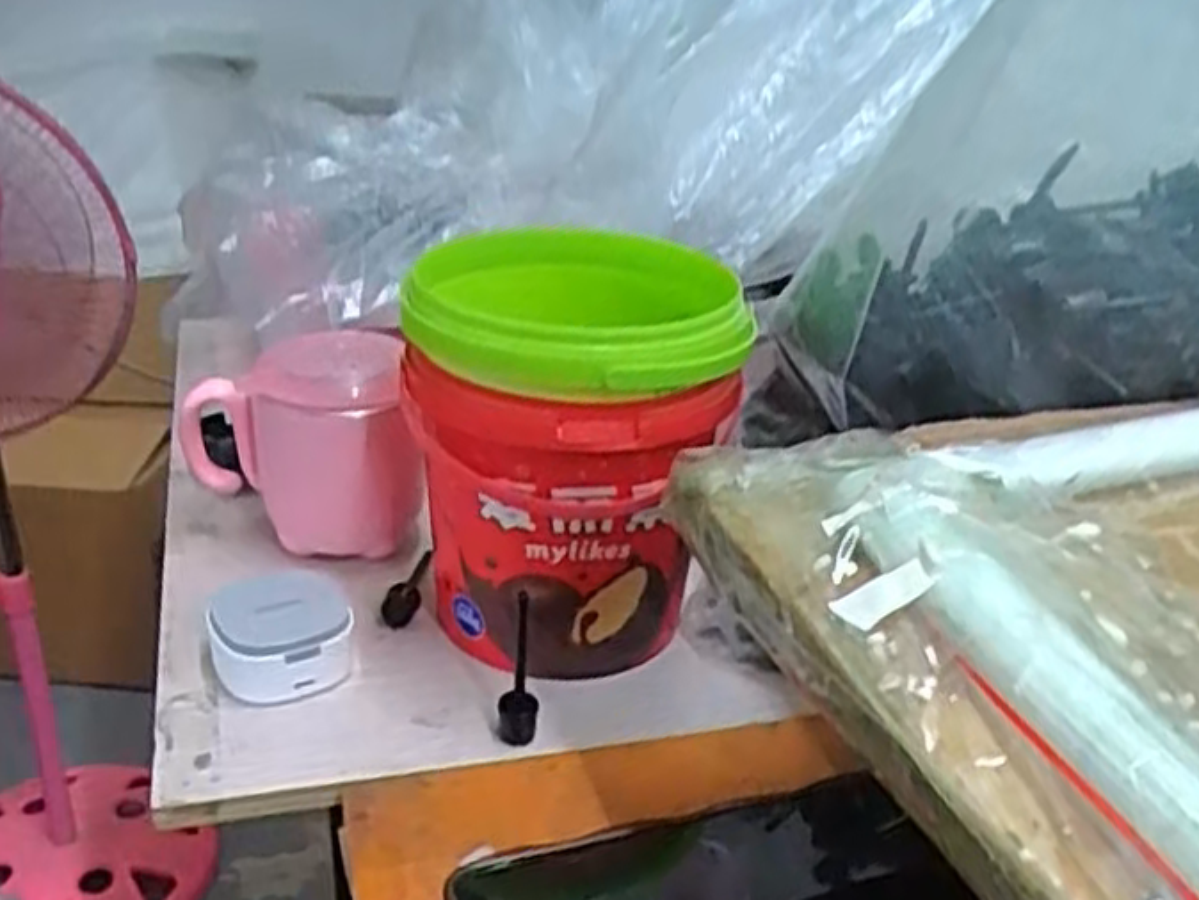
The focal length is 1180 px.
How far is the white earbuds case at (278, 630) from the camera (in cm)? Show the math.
Endpoints: (204, 626), (354, 626)
Actual size ~ 6.0 cm
Apparent size = 354 - 204 = 150 px
Distance = focal length * actual size / apparent size = 1180 * 6.0 / 150 = 47.2 cm
